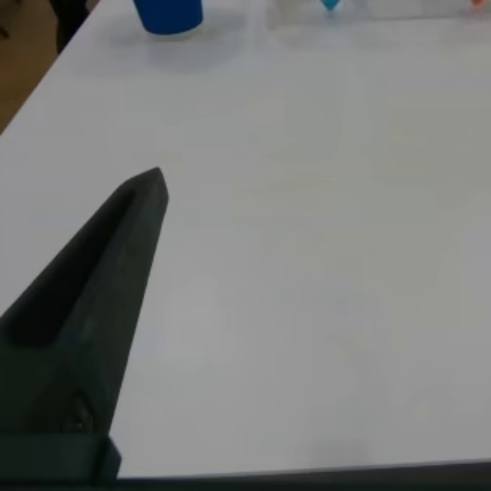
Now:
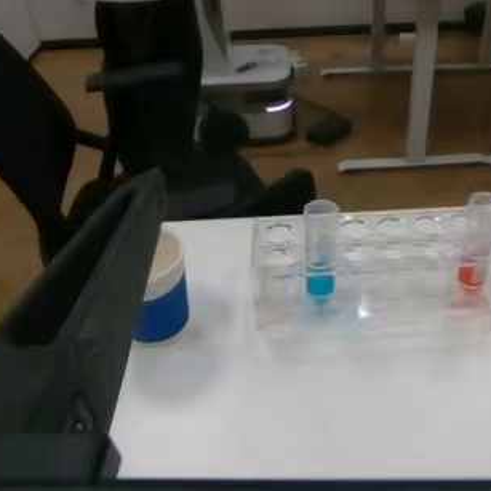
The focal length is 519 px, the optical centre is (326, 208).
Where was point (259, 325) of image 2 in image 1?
[271, 26]
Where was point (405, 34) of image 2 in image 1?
out of view
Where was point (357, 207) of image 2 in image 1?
hidden
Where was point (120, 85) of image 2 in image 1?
out of view
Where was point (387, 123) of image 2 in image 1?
hidden
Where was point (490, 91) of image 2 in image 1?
out of view
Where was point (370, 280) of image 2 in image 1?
out of view
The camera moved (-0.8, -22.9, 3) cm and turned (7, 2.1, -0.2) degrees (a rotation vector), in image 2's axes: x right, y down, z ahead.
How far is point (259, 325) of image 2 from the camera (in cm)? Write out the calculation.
Same point in image 1: (271, 26)
Lens distortion: small
Corrected for the turn = (271, 26) rotated by (-7, -2.1, 0.2) degrees = (254, 94)
Parallax in y = 94 − 325 = -231 px
Pixels from centre = 94 − 208 = -114 px
Depth = (focal length × move down − pixels from centre × move ahead) / parallax = (519 × (-22.9) − (-114) × 3) / (-231) = (-11885.1 − (-342)) / (-231) = -11543.1 / (-231) = 50.0 cm
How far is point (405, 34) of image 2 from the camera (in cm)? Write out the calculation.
Same point in image 1: out of view, so can't triangulate
Depth by eye ≈ 324.8 cm
